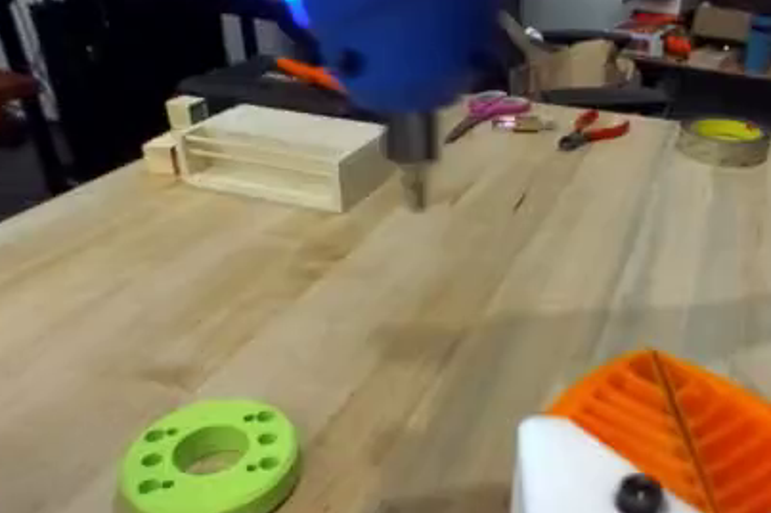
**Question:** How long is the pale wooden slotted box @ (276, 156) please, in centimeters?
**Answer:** 21.5 cm

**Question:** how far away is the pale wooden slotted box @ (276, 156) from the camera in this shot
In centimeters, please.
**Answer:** 67.0 cm

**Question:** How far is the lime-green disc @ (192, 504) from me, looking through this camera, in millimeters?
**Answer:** 335 mm

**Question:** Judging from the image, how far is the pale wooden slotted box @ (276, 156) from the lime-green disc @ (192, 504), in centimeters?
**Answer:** 42.0 cm

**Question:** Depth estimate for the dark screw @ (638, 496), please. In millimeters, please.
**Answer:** 122 mm

